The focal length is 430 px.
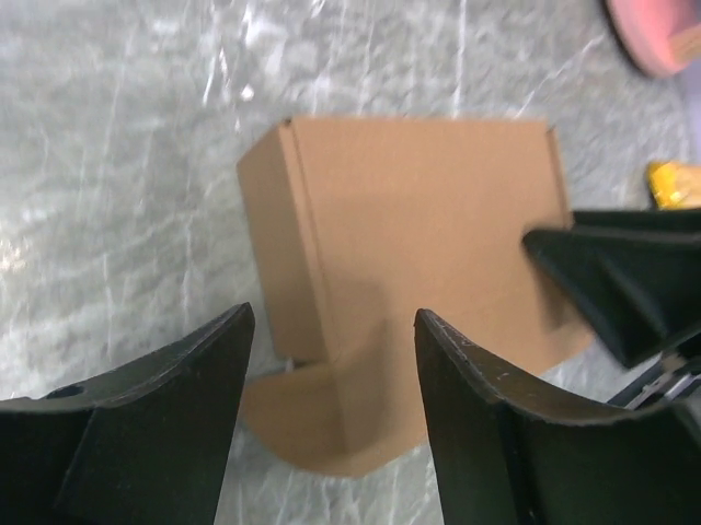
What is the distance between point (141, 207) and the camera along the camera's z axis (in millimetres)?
175

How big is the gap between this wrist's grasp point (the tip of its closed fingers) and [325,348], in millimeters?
16

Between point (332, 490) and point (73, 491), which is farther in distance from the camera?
point (332, 490)

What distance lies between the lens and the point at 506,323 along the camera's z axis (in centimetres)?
21.5

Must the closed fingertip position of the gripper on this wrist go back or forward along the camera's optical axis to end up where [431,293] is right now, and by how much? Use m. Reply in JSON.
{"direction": "forward", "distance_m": 0.039}

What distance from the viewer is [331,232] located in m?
0.16

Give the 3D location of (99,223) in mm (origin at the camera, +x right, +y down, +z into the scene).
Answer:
(-97, -16, 166)

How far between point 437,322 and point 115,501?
0.09m

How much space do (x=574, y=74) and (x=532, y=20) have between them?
66mm

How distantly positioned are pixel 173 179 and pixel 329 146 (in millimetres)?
70

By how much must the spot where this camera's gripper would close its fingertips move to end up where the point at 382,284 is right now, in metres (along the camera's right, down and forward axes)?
(0.020, -0.010, 0.024)

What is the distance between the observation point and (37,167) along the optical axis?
15.6cm

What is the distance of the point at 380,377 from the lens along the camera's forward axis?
0.17m

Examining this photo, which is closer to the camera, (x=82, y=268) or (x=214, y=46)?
(x=82, y=268)

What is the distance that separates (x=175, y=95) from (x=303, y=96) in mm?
65

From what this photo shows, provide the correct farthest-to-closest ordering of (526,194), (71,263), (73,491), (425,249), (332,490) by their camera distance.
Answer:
(526,194)
(332,490)
(425,249)
(71,263)
(73,491)

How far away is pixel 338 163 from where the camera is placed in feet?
0.55

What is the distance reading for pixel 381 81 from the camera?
253mm

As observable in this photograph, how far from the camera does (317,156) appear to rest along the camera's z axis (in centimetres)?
16.2

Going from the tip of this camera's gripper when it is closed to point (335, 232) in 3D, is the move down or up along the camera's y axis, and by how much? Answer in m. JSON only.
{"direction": "up", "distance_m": 0.030}

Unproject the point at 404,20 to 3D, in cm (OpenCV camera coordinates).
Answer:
(3.5, -15.6, 27.0)

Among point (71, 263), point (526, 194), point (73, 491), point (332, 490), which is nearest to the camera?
point (73, 491)

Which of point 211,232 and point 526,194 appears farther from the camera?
point 526,194

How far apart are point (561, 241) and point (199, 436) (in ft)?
0.63

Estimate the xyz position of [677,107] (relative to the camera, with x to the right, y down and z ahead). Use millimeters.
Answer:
(397, -191, 512)

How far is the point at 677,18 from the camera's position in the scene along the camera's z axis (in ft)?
1.51

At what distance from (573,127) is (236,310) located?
356 mm
